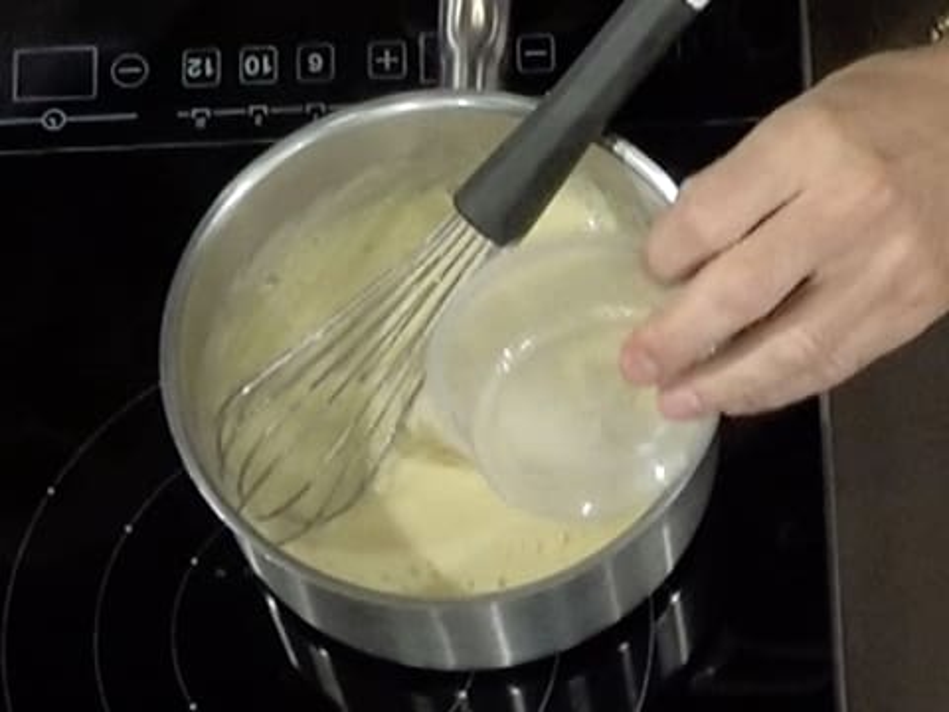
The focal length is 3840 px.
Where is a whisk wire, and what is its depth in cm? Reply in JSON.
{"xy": [333, 378], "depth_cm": 128.5}
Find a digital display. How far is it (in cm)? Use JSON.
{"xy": [54, 74], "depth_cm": 137.3}
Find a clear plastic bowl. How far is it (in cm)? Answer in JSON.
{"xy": [558, 380], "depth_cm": 127.1}
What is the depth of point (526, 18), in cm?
137.3
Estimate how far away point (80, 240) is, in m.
1.356
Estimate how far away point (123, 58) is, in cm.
137.5
